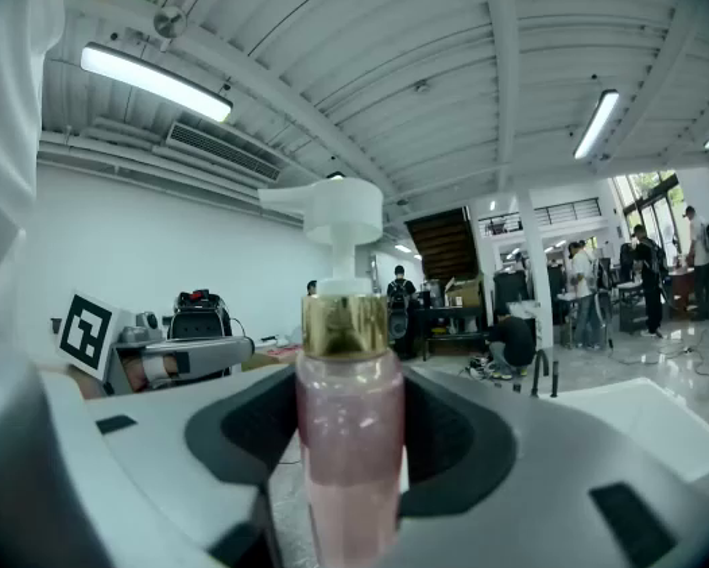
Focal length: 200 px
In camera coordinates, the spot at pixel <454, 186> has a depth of 3.2 meters.
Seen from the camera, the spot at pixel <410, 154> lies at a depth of 2.3 meters.
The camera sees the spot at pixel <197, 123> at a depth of 1.3 meters.
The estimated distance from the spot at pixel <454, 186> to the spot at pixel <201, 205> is 4.1 meters.
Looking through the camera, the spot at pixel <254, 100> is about 1.3 meters away.
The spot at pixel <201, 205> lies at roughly 2.1 meters from the camera.
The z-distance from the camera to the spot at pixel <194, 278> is 2.1 meters.
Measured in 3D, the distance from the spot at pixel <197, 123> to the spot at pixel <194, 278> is 1.7 meters.
